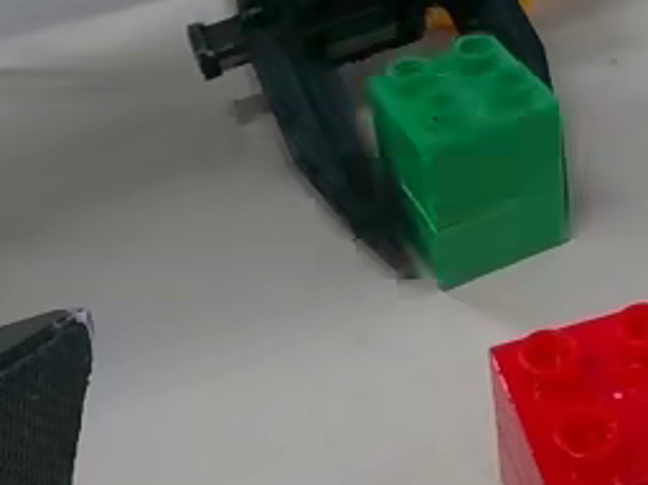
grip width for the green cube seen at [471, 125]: 3.8 cm
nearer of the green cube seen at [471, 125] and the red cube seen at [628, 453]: the red cube
